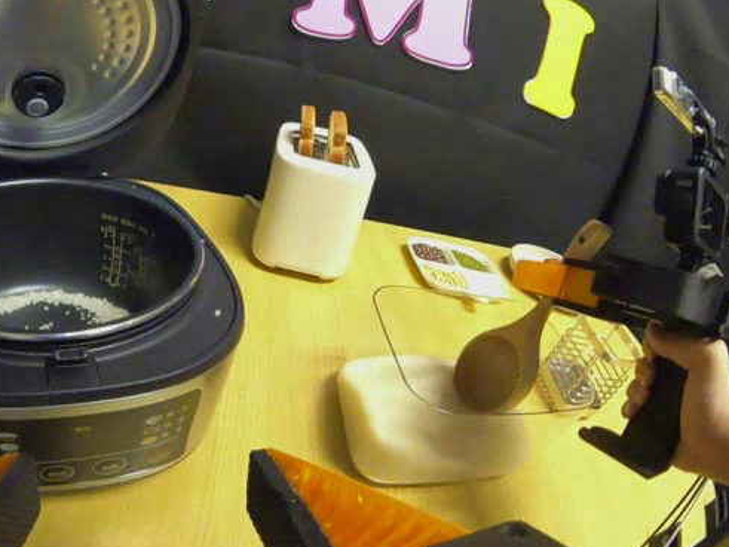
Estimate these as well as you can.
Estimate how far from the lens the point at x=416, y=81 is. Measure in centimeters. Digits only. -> 80
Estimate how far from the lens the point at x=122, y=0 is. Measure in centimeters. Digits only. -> 25
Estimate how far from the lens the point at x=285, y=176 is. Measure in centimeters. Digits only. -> 54
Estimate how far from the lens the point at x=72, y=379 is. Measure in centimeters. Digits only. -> 17
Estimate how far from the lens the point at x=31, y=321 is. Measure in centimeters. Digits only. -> 30
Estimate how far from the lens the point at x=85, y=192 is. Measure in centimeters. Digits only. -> 32
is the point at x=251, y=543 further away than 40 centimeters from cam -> nope
